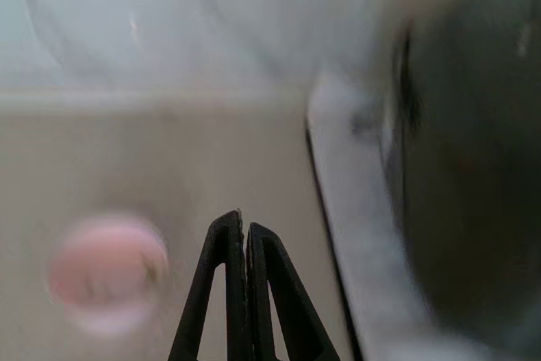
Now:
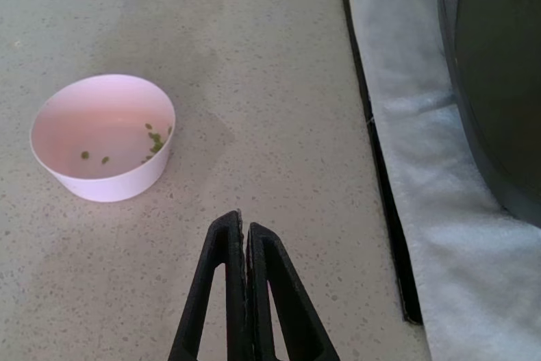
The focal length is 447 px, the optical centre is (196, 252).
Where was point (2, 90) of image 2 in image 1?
[19, 223]
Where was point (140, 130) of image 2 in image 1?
[138, 262]
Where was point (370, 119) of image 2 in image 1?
[333, 250]
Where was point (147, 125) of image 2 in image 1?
[144, 258]
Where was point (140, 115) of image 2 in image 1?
[138, 250]
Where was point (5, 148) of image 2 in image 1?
[21, 277]
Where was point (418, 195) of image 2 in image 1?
[375, 320]
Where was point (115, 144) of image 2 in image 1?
[116, 274]
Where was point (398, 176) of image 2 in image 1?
[357, 303]
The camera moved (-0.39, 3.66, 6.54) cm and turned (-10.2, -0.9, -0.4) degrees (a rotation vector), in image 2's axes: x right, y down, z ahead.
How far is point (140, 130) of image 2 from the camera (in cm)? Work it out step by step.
Match in image 1: (138, 262)
Lens distortion: small
Without the rotation = (138, 262) rotated by (10.2, 0.9, 0.4) degrees = (145, 182)
Shift in y = 182 - 130 = 52 px
Pixels from centre = 182 - 252 = -70 px
Depth = (focal length · move down - pixels from centre · move ahead) / shift = (447 · 3.66 - (-70) · 6.54) / 52 = (1636.02 - (-457.8)) / 52 = 2093.82 / 52 = 40.3 cm
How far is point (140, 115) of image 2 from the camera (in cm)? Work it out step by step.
Match in image 1: (138, 250)
Lens distortion: small
Without the rotation = (138, 250) rotated by (10.2, 0.9, 0.4) degrees = (145, 169)
Shift in y = 169 - 115 = 54 px
Pixels from centre = 169 - 252 = -83 px
Depth = (focal length · move down - pixels from centre · move ahead) / shift = (447 · 3.66 - (-83) · 6.54) / 54 = (1636.02 - (-542.82)) / 54 = 2178.84 / 54 = 40.3 cm
